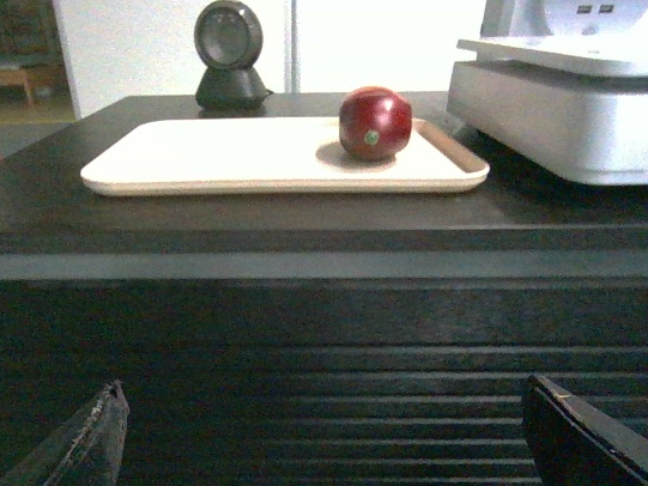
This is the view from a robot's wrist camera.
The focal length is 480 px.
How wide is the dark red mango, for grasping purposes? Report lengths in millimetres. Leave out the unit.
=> 58
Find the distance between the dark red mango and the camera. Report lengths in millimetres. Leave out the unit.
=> 381
